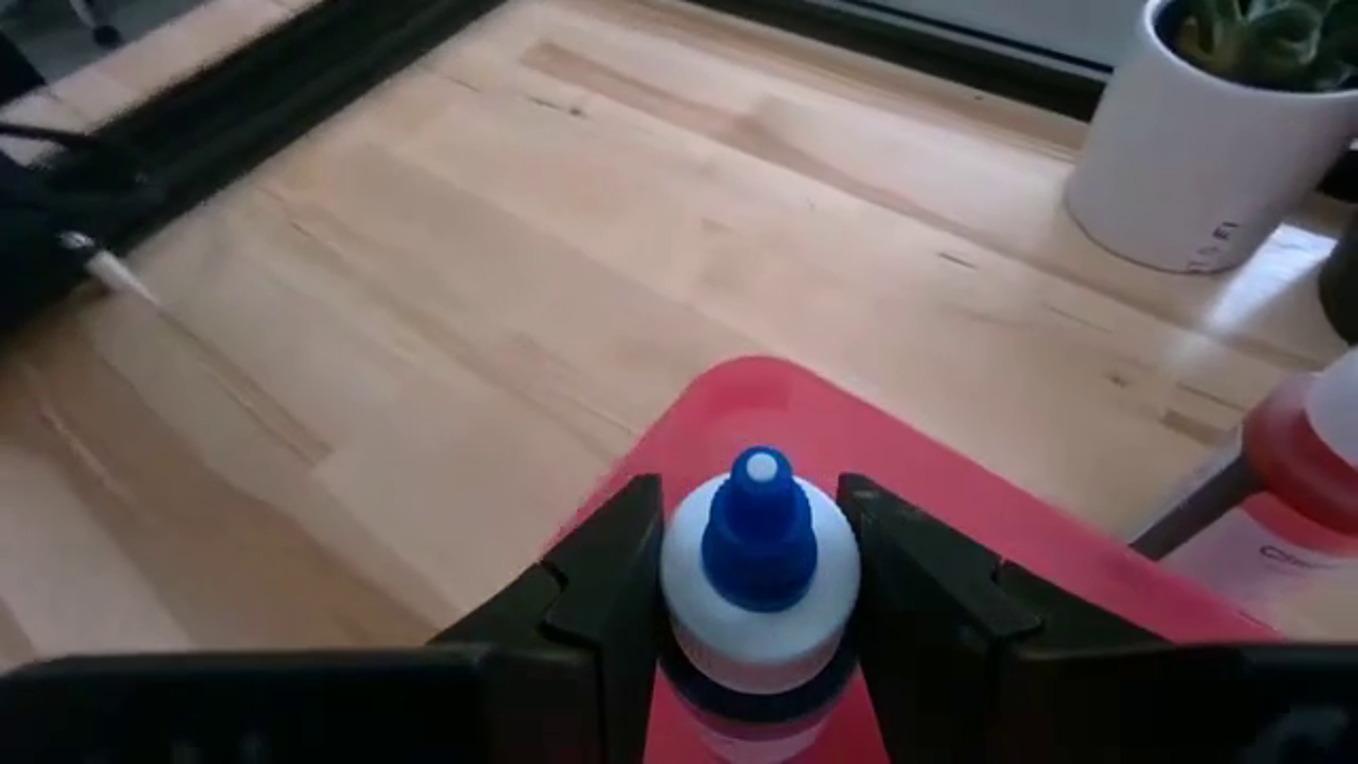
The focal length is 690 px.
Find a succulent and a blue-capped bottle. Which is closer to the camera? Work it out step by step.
Succulent: pixel (1269, 43), depth ≈ 19.3 cm
Blue-capped bottle: pixel (760, 548), depth ≈ 7.8 cm
Comparison: 7.8 < 19.3
Answer: blue-capped bottle
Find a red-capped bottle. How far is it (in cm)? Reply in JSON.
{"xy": [1252, 531], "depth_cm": 14.7}
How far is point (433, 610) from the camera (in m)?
0.21
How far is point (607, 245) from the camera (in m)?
0.29
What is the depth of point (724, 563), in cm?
8.2
